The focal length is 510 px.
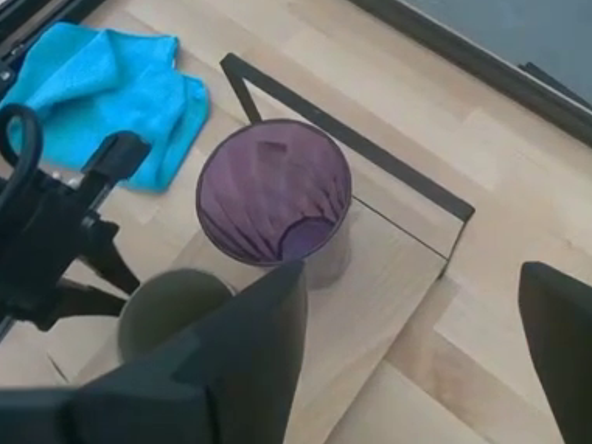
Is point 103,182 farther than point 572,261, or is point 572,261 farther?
point 572,261

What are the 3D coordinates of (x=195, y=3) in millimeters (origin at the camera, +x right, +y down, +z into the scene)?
(-116, -256, 611)

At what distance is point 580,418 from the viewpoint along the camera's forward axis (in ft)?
0.257

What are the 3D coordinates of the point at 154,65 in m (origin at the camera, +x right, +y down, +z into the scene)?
(-0.151, -0.171, 0.578)

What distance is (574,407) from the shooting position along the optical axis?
0.264ft

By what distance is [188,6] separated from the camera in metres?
0.611

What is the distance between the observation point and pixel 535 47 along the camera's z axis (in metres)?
1.394

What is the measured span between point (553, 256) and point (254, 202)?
0.278m

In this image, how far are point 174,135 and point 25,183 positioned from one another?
0.276 meters

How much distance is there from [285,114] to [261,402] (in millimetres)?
487

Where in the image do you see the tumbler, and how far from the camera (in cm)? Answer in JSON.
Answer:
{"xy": [274, 197], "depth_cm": 39.5}

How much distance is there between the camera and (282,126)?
0.314m

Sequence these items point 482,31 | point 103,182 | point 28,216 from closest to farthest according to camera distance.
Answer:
point 28,216 → point 103,182 → point 482,31

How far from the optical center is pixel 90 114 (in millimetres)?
567

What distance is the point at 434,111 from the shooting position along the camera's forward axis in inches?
19.97

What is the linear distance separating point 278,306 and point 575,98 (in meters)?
0.499

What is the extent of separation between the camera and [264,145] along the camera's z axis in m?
0.331

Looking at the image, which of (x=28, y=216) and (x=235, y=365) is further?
(x=28, y=216)
